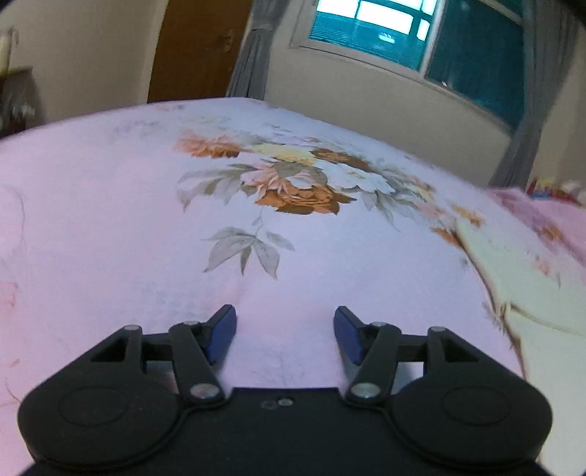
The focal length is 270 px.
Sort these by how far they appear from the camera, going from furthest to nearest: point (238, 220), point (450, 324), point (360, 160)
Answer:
point (360, 160), point (238, 220), point (450, 324)

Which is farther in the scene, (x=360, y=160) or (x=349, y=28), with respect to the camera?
(x=349, y=28)

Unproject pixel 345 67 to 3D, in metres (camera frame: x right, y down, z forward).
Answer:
(0.376, -1.149, 1.404)

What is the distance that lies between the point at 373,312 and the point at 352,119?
1.673m

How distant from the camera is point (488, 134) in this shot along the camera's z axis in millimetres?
1279

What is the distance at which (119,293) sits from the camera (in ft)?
0.404

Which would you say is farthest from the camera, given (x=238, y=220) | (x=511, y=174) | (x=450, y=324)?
(x=511, y=174)

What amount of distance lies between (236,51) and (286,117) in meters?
1.238

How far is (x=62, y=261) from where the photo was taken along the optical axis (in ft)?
0.411

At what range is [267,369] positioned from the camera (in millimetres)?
113

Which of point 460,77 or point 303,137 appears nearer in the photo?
point 303,137

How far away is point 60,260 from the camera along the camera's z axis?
0.125 m

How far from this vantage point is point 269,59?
1463mm

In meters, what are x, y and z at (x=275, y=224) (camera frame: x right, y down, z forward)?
(-0.009, -0.021, 0.218)

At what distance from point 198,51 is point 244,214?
2.083m

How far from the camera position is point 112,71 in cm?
147.0

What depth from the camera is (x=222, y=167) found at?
296mm

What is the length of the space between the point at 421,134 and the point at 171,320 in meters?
1.781

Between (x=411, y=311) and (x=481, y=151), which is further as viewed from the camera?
(x=481, y=151)

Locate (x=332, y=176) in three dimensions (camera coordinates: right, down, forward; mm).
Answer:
(65, -102, 362)

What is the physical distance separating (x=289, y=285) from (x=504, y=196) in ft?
3.555

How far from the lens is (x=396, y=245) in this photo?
241 mm

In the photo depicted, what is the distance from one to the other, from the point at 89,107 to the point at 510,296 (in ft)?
8.064
